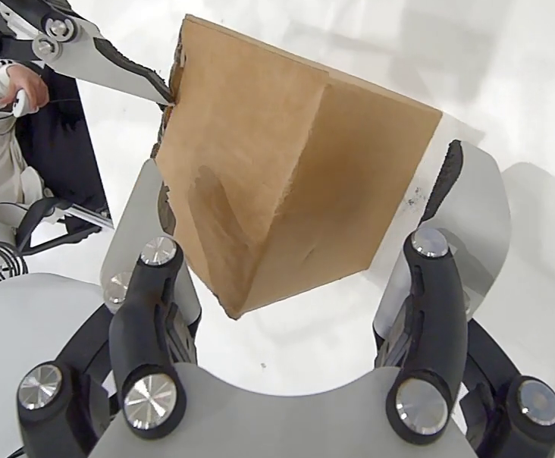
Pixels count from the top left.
From the look of it, point column 45, row 402 is 7.2 cm from the camera.
In camera coordinates, point column 147, row 327 has a depth of 7.4 cm.
The depth offset of point column 243, row 257 relative to point column 98, row 370 is 3.0 cm.
